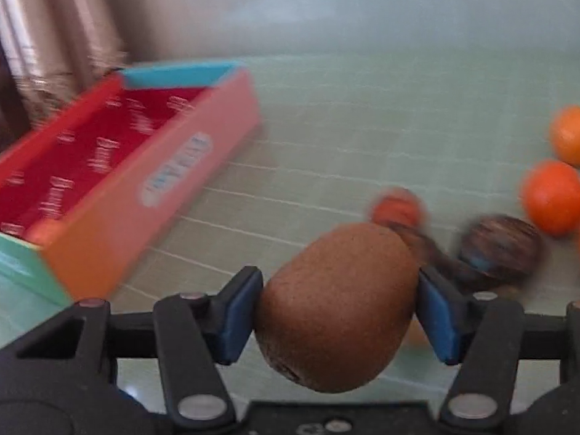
Range to the box?
A: 14 inches
B: 8 inches
=> A
Length of the straight line joining the brown kiwi at (334, 314) and the box at (57, 203)?
A: 25 inches
B: 44 inches
C: 79 inches
D: 14 inches
=> D
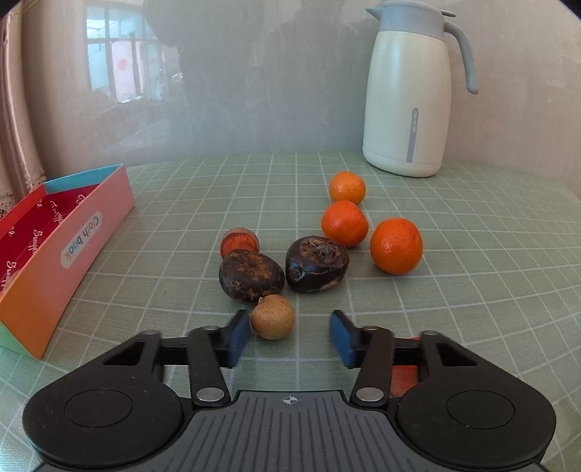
Range to the small round tan fruit at (273, 315)?
A: 6 inches
B: 11 inches
=> A
Length of the straight line joining the orange fruit at (396, 246) and the brown round fruit at (249, 276)?
A: 3 inches
B: 6 inches
C: 4 inches
=> C
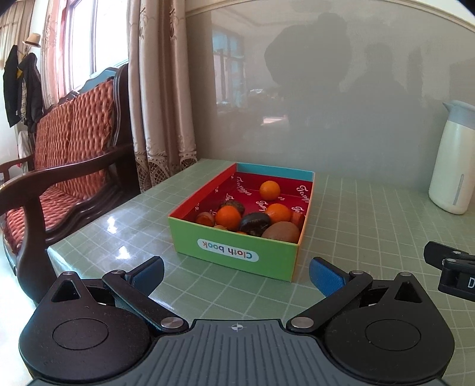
Range to the box?
A: 4 inches
B: 21 inches
C: 9 inches
=> C
Length of the straight line joining the box at (267, 257) and the orange fruit at (269, 191)?
A: 8 inches
B: 12 inches
C: 3 inches
D: 5 inches
=> A
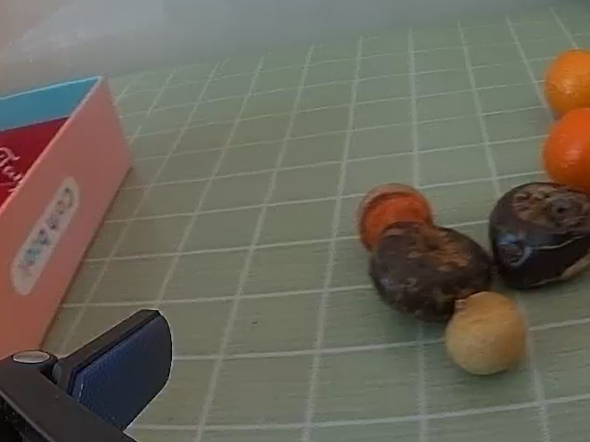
Range to the small round tan fruit at (487, 327)?
A: 2 inches
B: 3 inches
C: 5 inches
D: 8 inches
=> D
